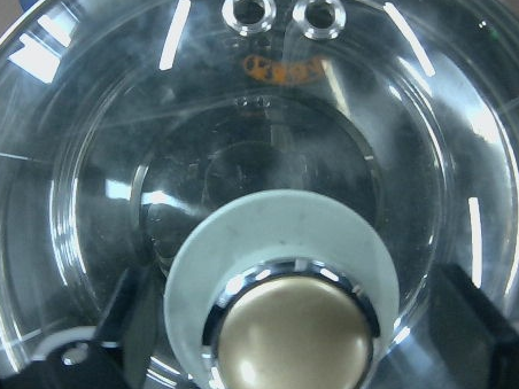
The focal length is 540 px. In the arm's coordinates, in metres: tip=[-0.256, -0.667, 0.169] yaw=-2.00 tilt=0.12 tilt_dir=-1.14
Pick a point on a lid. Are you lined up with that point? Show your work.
Lid: at (219, 63)
Spot straight below the gripper: (292, 289)
Gap right in the picture ≈ -0.019 m
Gap up in the picture ≈ 0.066 m
Picture right, in the arm's axes = (cos(yaw), sin(yaw)) = (cos(-2.00), sin(-2.00)) = (-0.416, -0.909)
Picture up, in the arm's axes = (-sin(yaw), cos(yaw)) = (0.909, -0.416)
Move = gap right × picture right + gap up × picture up = -0.019 × (-0.416, -0.909) + 0.066 × (0.909, -0.416) = (0.068, -0.010) m
New position = tip + move = (-0.256, -0.667) + (0.068, -0.010) = (-0.188, -0.677) m
Length of the move = √(0.068² + (-0.010)²) = 0.069 m
Lined up (within 0.02 m)? 0.069 ≥ 0.02, so no
